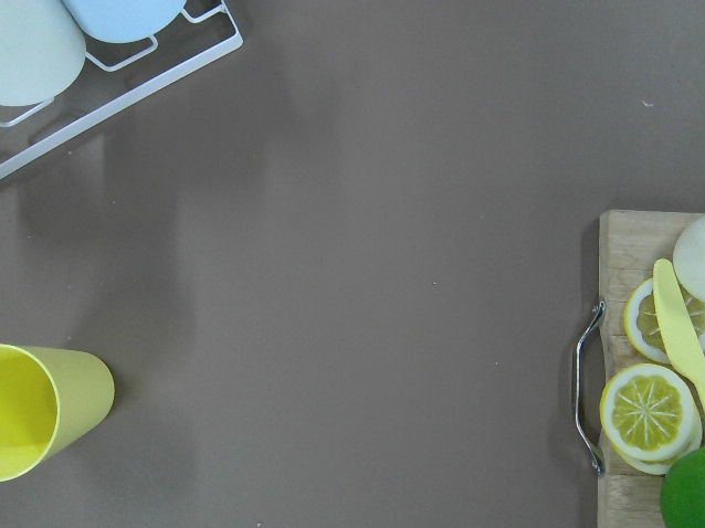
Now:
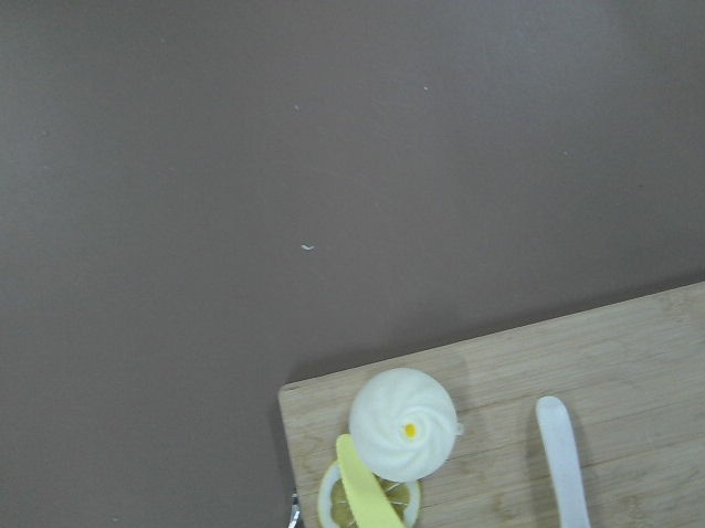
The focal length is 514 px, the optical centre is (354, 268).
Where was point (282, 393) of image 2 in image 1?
[612, 213]
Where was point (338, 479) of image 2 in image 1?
[648, 295]
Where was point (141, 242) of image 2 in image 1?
[505, 63]
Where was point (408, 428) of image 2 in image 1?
out of view
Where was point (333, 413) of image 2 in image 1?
[652, 241]
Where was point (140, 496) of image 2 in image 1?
[457, 270]
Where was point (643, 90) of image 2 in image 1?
out of view
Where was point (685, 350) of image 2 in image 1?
out of view
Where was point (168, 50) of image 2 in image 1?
out of view
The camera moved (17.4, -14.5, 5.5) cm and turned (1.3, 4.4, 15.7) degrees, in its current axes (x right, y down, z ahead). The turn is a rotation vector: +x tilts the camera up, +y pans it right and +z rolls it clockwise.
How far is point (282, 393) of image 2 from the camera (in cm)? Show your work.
Same point in image 1: (612, 213)
Lens distortion: small
With the camera's turn undone = (612, 213) rotated by (-1.3, -4.4, -15.7) degrees = (542, 166)
Disparity in x = 542 - 282 = 260 px
Pixels from centre = 542 - 354 = 188 px
Depth = (focal length × move right - pixels from centre × move ahead) / disparity = (514 × 17.4 - 188 × 5.5) / 260 = (8943.6 - 1034) / 260 = 7909.6 / 260 = 30.4 cm
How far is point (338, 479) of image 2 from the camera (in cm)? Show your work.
Same point in image 1: (648, 295)
Lens distortion: small
With the camera's turn undone = (648, 295) rotated by (-1.3, -4.4, -15.7) degrees = (596, 233)
Disparity in x = 596 - 338 = 258 px
Pixels from centre = 596 - 354 = 242 px
Depth = (focal length × move right - pixels from centre × move ahead) / disparity = (514 × 17.4 - 242 × 5.5) / 258 = (8943.6 - 1331) / 258 = 7612.6 / 258 = 29.5 cm
